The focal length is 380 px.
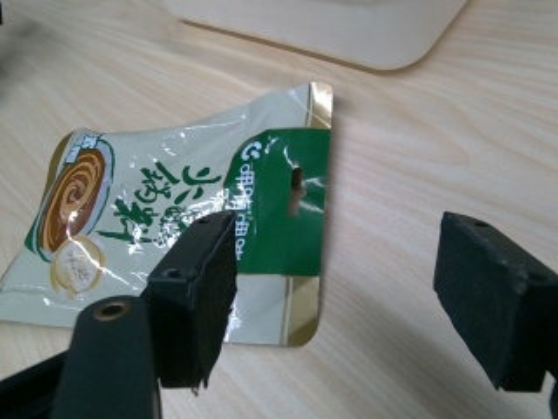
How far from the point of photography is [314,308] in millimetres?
150

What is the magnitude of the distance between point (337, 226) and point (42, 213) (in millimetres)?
159

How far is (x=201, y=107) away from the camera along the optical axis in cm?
24.0

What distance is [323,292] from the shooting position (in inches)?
6.05

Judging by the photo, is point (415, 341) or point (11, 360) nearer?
point (415, 341)

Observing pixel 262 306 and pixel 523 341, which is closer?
pixel 523 341

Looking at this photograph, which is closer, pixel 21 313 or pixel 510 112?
pixel 510 112

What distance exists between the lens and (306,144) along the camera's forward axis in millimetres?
182

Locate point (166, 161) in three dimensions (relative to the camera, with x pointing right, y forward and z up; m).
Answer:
(-0.060, 0.206, 0.026)

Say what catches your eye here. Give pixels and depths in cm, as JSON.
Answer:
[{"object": "white tray", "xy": [323, 27], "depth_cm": 19.3}, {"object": "snack packet", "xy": [147, 210], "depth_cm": 19.5}]

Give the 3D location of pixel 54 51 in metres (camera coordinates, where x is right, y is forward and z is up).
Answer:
(-0.201, 0.349, 0.142)

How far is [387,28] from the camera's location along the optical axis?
17.0 cm

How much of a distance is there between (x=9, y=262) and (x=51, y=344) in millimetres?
72

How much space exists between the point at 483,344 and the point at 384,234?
0.273 ft

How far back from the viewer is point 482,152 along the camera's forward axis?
0.526 ft

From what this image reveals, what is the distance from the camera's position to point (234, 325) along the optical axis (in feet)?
0.512

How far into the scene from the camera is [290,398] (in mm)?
137

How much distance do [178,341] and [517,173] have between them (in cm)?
14.7
